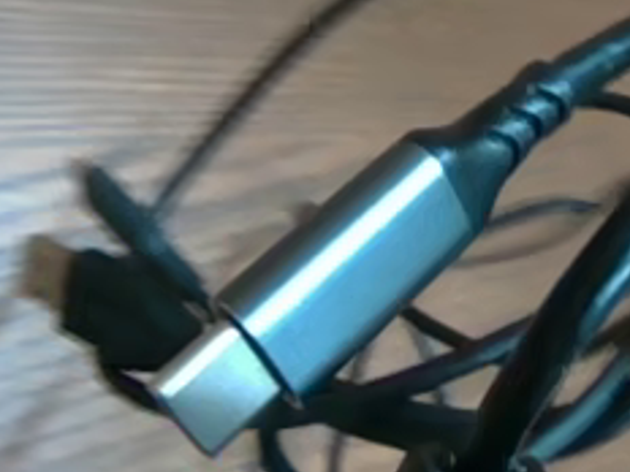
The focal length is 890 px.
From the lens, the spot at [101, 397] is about 30.4 cm away.
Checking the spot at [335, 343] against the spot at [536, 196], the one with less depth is the spot at [335, 343].
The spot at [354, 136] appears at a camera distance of 38.1 cm.
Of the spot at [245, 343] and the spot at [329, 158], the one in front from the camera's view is the spot at [245, 343].
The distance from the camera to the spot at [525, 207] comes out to 42.0 cm.
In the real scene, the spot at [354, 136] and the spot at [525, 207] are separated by 9.7 cm, point to point.
